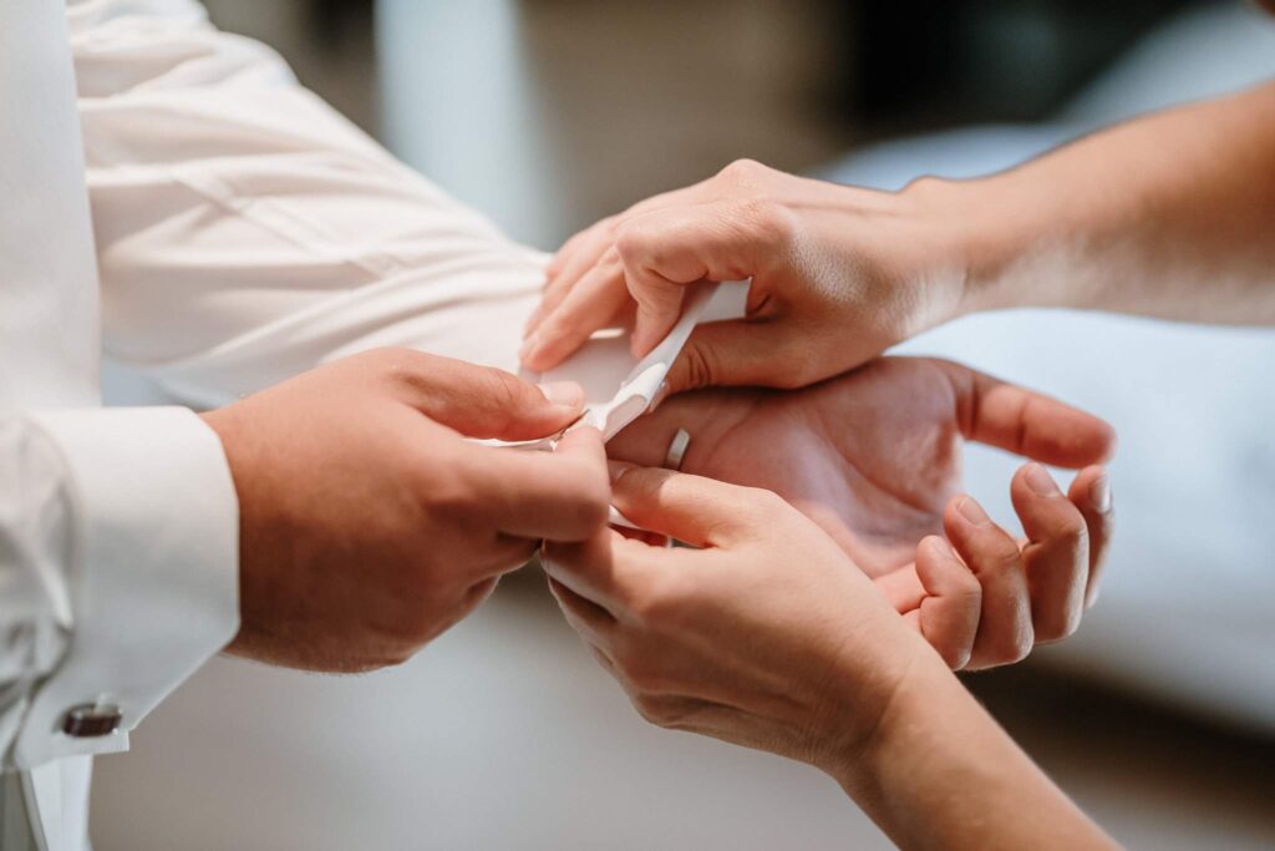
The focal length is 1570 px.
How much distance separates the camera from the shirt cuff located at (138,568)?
roughly 48.7cm
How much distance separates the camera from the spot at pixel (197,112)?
roughly 65.9cm
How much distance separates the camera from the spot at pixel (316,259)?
roughly 67.4cm
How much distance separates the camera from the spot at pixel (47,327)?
roughly 55.7cm
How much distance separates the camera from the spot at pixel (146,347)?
roughly 68.6cm
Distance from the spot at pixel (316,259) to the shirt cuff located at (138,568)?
roughly 22.0cm
